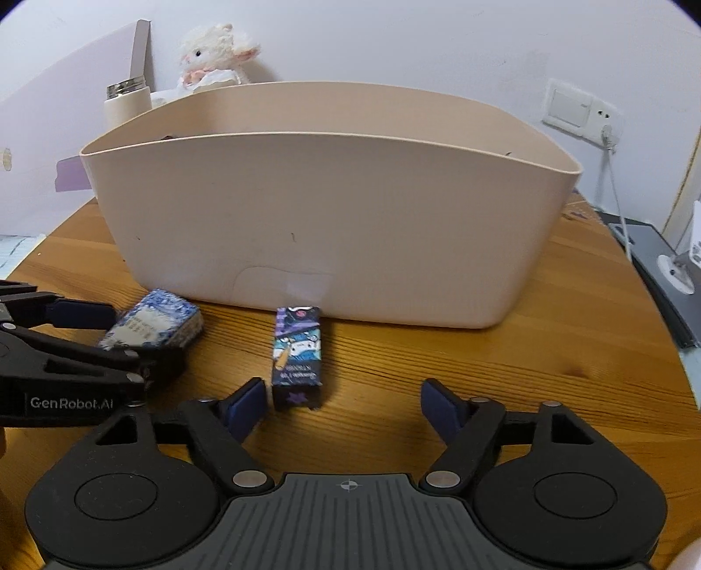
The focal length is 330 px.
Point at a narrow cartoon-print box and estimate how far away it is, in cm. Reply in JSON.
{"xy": [298, 333], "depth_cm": 16.6}
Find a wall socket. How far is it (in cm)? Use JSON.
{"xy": [570, 109], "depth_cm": 39.4}
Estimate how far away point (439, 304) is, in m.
0.176
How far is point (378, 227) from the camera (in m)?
0.139
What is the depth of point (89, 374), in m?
0.091
